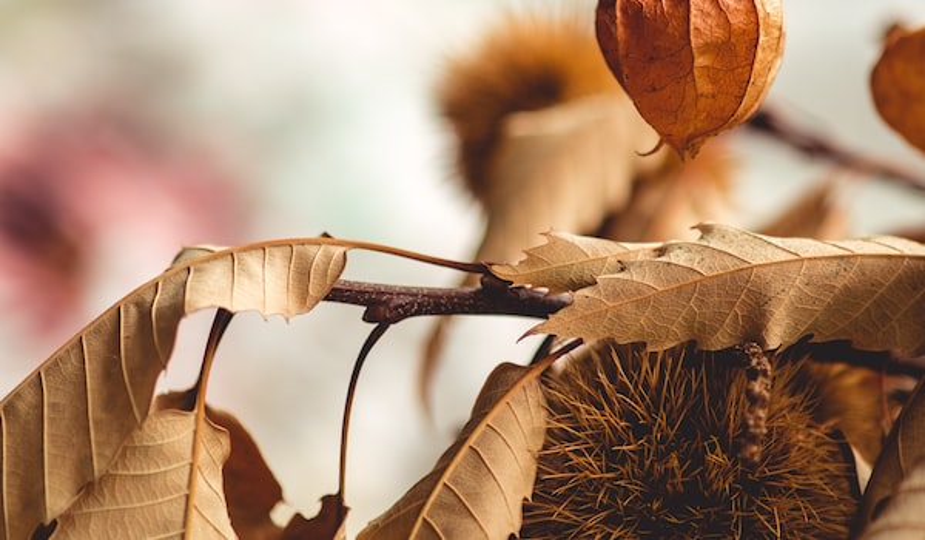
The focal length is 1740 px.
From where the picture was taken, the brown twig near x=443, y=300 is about 33.3cm away.
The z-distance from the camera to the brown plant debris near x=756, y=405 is 32.2cm.
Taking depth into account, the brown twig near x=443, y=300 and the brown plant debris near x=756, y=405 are 6.2cm apart.
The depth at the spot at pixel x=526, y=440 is 31.5cm.
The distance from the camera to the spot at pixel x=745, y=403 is 32.6cm.
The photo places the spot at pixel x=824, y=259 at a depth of 31.5cm.
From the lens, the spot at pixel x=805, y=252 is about 31.6cm away.
